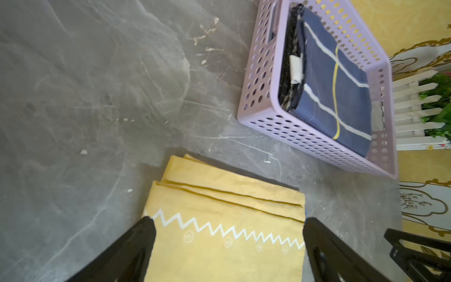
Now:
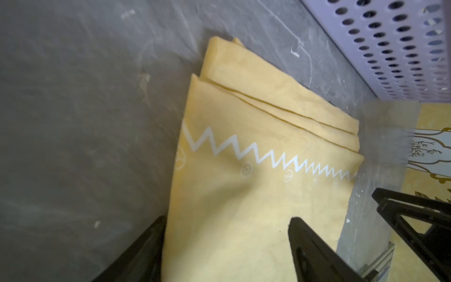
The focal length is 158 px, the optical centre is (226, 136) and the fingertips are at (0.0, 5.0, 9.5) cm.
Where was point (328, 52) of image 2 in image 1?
[291, 152]
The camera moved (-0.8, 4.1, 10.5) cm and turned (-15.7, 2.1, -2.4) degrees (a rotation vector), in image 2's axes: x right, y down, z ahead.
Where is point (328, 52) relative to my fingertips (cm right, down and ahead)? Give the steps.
Same point in image 1: (291, 152)
Lens distortion: small, but non-square pixels can throw off triangulation
Depth ≈ 17.2 cm
Right of the camera ≈ 11.2 cm
Down from the camera ≈ -8.6 cm
From the fingertips = (right, down, depth) − fingertips = (11.2, -8.6, 17.2) − (0.0, 5.0, 9.5) = (11.2, -13.6, 7.7) cm
Between the fingers? no
